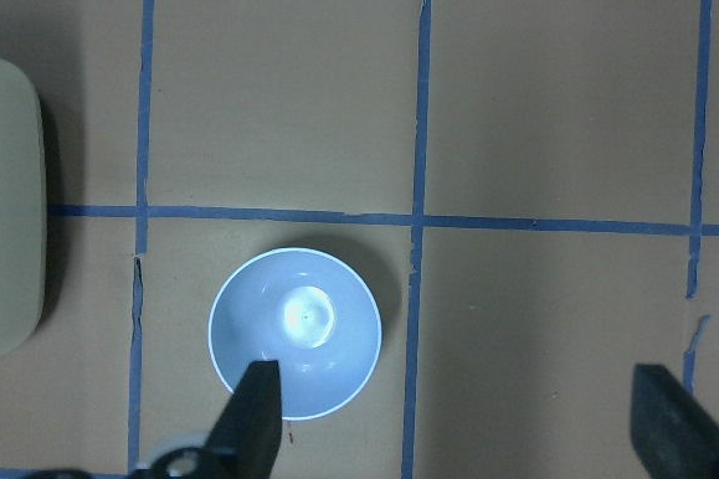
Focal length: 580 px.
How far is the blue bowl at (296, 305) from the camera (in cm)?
45.9
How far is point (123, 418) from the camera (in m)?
0.512
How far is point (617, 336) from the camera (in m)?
0.501
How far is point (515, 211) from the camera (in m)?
0.502
